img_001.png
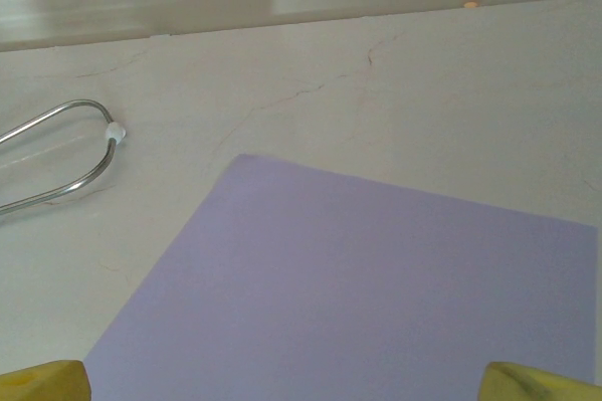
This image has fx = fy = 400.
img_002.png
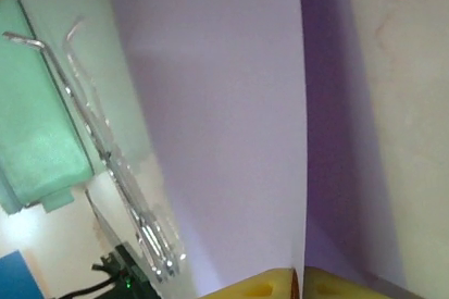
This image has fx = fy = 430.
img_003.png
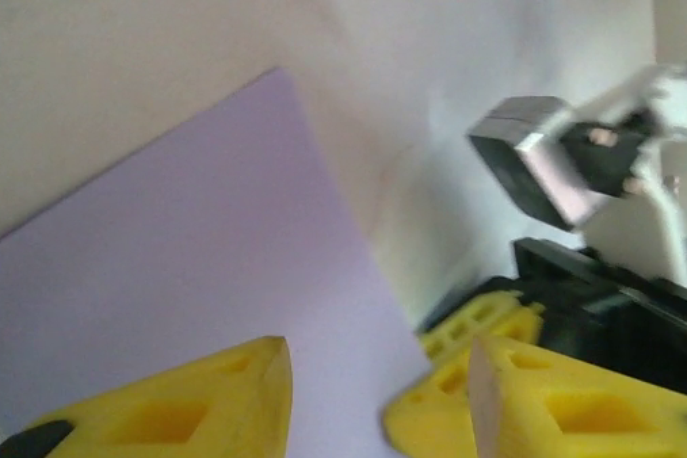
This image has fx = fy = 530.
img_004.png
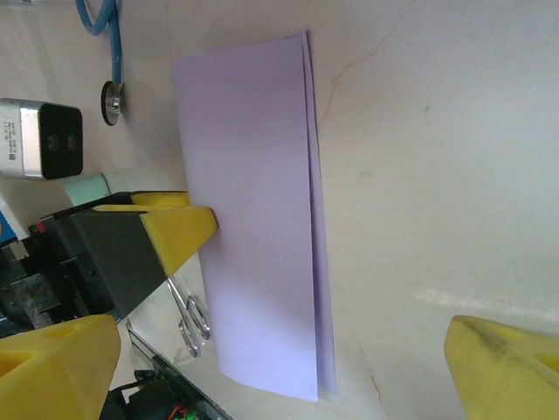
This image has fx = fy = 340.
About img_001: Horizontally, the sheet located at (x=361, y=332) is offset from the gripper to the right.
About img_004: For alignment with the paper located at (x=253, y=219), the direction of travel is left.
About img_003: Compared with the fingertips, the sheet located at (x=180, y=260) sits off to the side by forty-eight millimetres left.
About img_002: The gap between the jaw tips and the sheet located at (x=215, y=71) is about fifty-five millimetres.
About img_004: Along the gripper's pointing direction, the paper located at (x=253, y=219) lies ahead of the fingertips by ninety-two millimetres.
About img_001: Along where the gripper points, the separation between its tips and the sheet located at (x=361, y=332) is sixty-six millimetres.
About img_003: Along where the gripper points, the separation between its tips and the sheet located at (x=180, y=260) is thirty-seven millimetres.
